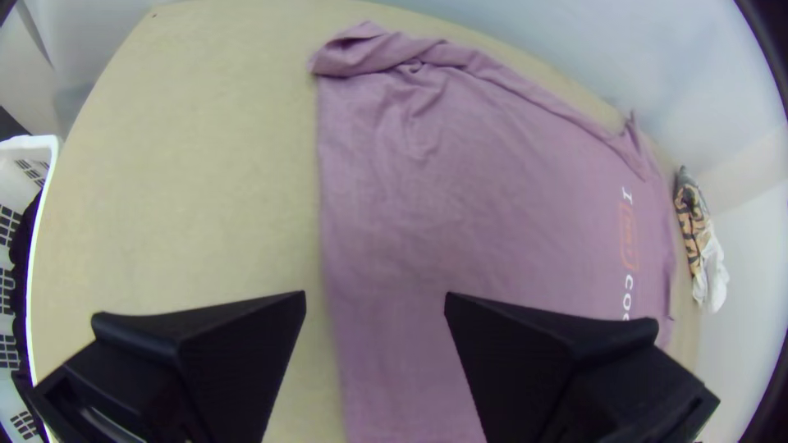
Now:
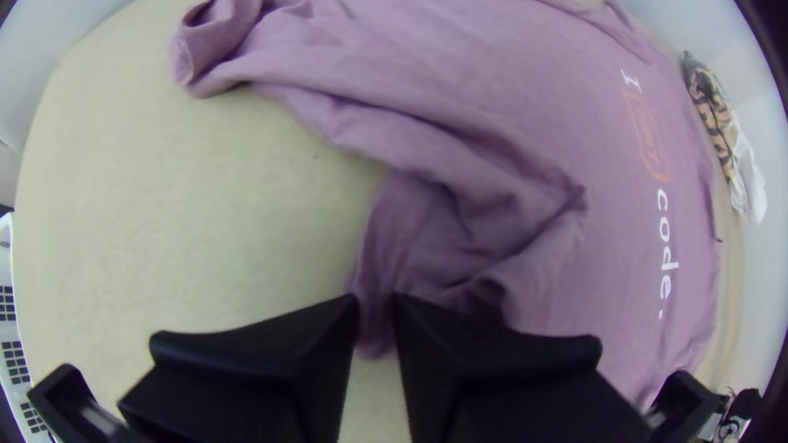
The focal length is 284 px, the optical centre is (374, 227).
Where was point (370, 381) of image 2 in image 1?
[453, 361]
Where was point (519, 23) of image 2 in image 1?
[565, 145]
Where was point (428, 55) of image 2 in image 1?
[512, 162]
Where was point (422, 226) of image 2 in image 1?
[498, 270]
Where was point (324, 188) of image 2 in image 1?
[449, 234]
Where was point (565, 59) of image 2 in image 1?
[587, 177]
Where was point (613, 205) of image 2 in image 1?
[595, 279]
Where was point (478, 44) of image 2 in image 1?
[539, 159]
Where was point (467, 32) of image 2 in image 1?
[534, 148]
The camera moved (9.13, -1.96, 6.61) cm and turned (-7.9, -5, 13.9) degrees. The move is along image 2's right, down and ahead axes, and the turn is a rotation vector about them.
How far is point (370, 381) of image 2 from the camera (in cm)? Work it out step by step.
Match in image 1: (453, 361)
Lens distortion: too large to triangulate
Depth ≈ 11.7 cm
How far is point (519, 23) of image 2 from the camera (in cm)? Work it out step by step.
Match in image 1: (565, 145)
Lens distortion: too large to triangulate
Depth ≈ 15.3 cm
